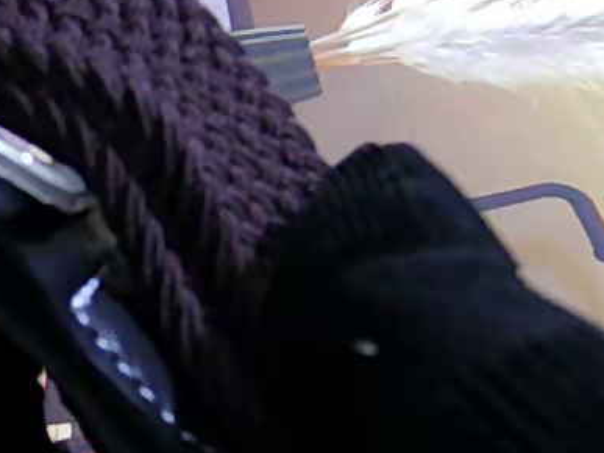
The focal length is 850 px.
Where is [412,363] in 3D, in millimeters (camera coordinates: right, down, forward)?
(9, 11, 76)

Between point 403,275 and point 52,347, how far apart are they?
0.04 meters

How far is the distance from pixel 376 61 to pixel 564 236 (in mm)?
200

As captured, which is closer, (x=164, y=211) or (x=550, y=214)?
(x=164, y=211)

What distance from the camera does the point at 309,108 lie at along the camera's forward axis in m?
0.64

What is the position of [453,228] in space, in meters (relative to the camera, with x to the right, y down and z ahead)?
(0.013, 0.001, 0.089)

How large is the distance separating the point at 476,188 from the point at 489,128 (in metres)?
0.05

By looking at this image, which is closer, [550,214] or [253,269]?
[253,269]

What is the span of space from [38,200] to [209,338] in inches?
0.94

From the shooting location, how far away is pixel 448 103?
62.5 cm

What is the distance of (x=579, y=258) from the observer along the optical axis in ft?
1.72

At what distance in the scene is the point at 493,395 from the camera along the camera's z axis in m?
0.07

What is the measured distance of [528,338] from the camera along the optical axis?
0.250 ft

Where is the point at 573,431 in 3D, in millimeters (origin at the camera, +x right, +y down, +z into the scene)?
(19, 16, 72)

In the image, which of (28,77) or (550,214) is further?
(550,214)

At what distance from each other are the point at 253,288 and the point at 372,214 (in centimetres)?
1.4

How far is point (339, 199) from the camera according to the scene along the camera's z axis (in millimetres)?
91

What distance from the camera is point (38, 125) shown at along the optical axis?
9.0 cm

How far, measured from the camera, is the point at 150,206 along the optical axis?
3.70 inches

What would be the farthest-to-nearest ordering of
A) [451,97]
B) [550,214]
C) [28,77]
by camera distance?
[451,97] → [550,214] → [28,77]

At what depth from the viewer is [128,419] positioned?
88mm

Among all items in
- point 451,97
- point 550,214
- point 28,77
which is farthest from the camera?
point 451,97
